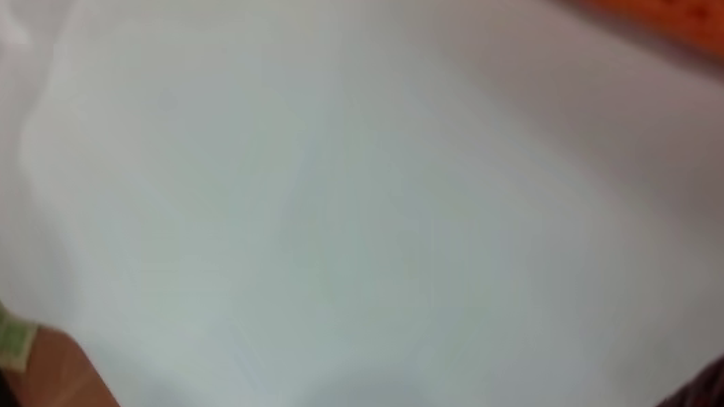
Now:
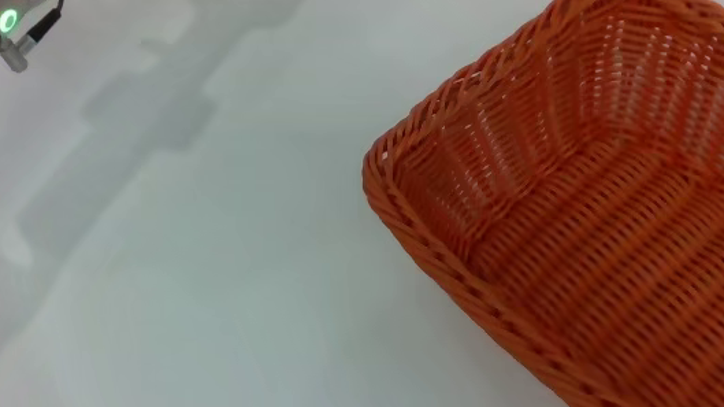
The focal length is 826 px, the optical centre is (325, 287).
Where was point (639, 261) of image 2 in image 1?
out of view
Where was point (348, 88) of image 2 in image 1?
out of view
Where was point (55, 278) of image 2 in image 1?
[62, 40]
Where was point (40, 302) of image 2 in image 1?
[53, 66]
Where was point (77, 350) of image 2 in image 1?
[96, 102]
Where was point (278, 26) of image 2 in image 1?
out of view
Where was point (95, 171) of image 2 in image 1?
out of view
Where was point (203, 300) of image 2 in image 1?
[206, 23]
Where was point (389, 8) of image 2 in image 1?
out of view
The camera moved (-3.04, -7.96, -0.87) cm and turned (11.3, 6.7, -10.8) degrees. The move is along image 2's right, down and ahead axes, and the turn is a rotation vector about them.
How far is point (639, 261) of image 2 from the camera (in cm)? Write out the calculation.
In image 1: out of view, so can't triangulate
Estimated depth ~ 45.4 cm
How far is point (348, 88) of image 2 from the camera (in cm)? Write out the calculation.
In image 1: out of view, so can't triangulate
Estimated depth ~ 56.9 cm
